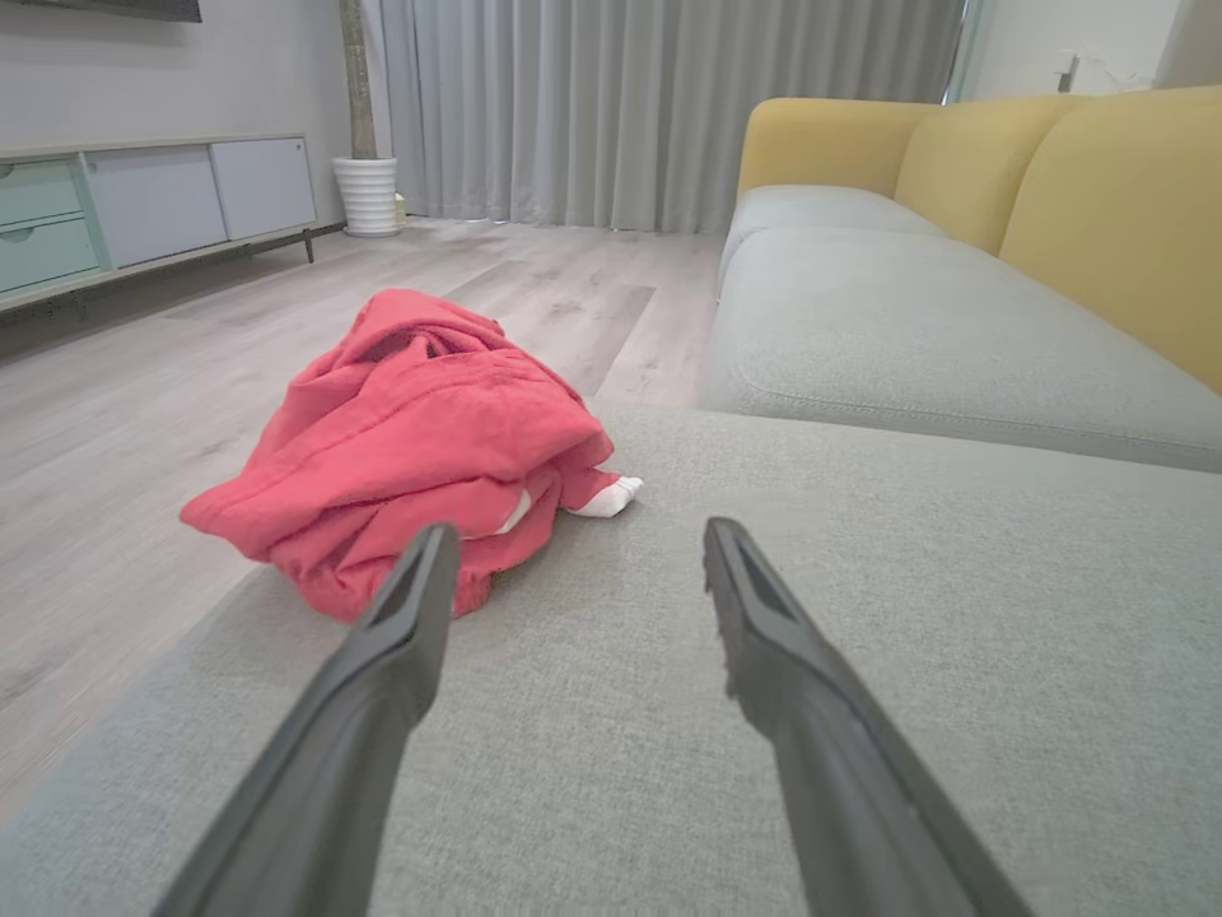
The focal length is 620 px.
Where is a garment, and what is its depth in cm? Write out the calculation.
Location: (427, 428)
Opposite edges: (307, 601), (523, 352)
Size in pixels = sqrt((523 - 307)**2 + (601 - 352)**2) = 330 px
True size ~ 15.6 cm
Depth = focal length * true size / size in pixels = 620 * 15.6 / 330 = 29.3 cm
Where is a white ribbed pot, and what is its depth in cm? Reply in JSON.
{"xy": [364, 173], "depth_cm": 311.7}
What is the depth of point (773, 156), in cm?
258.3
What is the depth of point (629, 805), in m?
0.212
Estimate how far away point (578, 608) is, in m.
0.289
